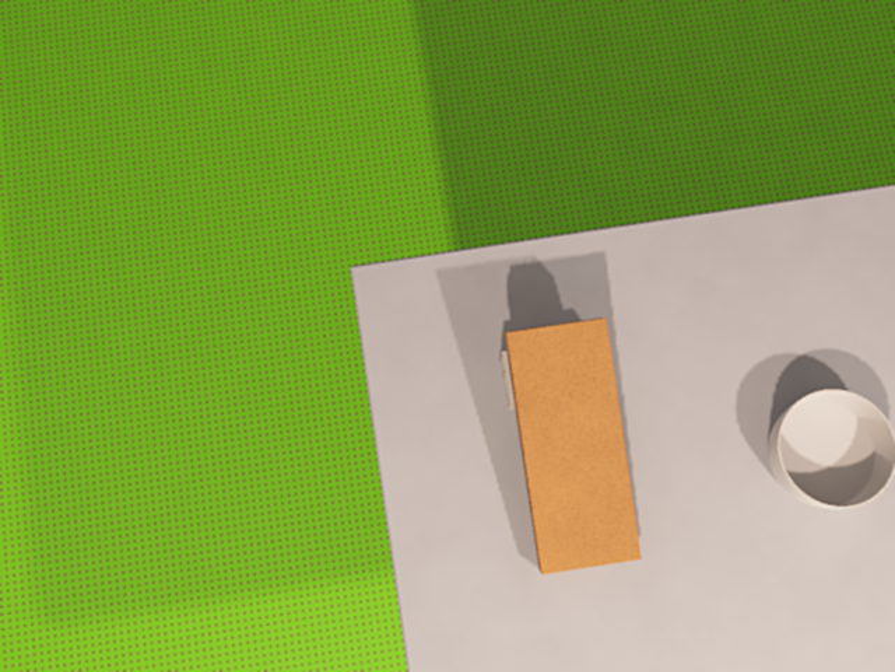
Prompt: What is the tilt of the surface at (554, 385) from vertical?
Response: roughly 77°

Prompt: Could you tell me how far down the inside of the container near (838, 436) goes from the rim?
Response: roughly 3.4cm

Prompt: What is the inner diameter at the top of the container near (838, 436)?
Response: roughly 8.9cm

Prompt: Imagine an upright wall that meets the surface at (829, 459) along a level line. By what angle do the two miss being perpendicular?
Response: roughly 0°

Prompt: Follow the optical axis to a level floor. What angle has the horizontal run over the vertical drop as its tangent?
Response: roughly 12°

